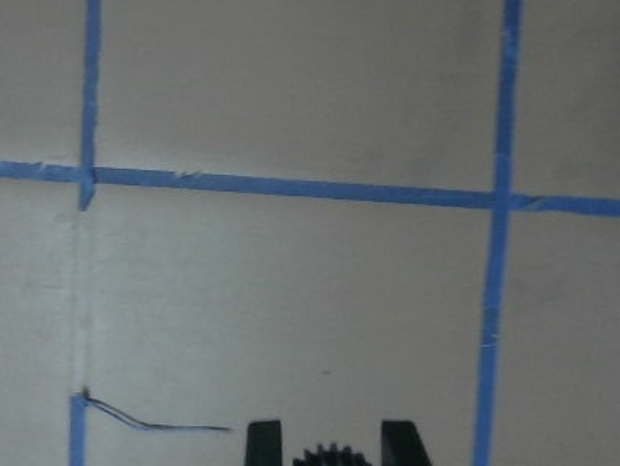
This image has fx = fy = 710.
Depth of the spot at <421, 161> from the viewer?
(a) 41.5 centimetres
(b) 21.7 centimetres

(a) 41.5 centimetres

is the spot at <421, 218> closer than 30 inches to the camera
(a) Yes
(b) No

(a) Yes

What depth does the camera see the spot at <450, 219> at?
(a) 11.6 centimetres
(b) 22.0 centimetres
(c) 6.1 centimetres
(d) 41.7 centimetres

(d) 41.7 centimetres

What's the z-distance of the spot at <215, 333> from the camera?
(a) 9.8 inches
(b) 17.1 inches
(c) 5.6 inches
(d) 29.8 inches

(b) 17.1 inches

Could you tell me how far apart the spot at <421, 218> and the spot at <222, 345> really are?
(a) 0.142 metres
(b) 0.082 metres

(a) 0.142 metres

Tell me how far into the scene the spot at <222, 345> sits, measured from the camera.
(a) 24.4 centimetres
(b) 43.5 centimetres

(b) 43.5 centimetres

